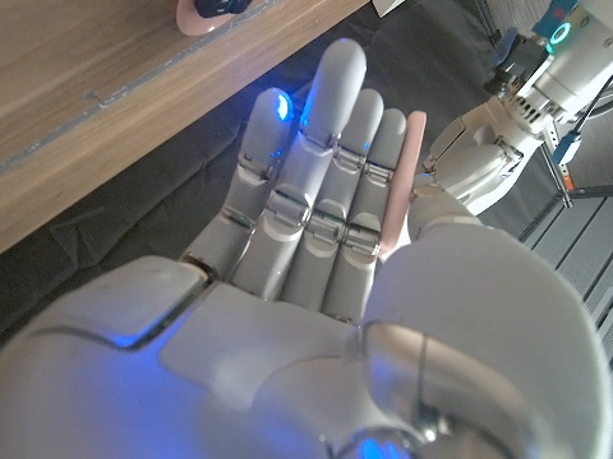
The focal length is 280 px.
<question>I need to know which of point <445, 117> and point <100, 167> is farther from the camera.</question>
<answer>point <445, 117></answer>
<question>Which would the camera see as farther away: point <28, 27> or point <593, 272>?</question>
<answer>point <593, 272></answer>
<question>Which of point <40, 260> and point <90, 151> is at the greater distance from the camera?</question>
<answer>point <40, 260></answer>
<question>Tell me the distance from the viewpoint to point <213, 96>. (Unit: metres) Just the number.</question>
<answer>0.554</answer>
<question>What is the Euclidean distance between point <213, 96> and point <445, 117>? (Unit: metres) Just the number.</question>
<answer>0.631</answer>
